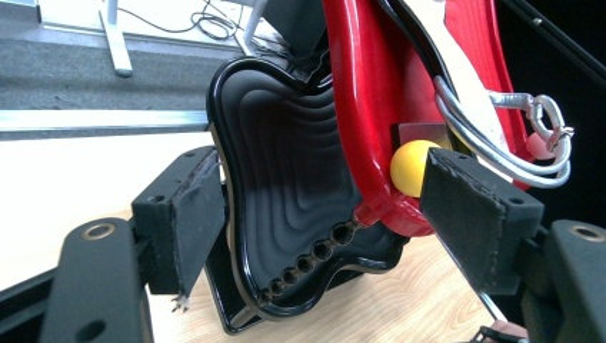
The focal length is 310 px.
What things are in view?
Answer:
In view are a black ridged object with a wavy edge, a glossy red object, a yellow ball, a looped silver cord, black gripper fingers and a light wooden surface.
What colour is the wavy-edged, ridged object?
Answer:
The wavy-edged, ridged object is black.
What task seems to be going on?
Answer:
Handling a glossy object with a gripper
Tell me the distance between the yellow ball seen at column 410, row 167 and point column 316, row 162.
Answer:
Straight-line distance, the yellow ball seen at column 410, row 167 to point column 316, row 162: 24.9 cm.
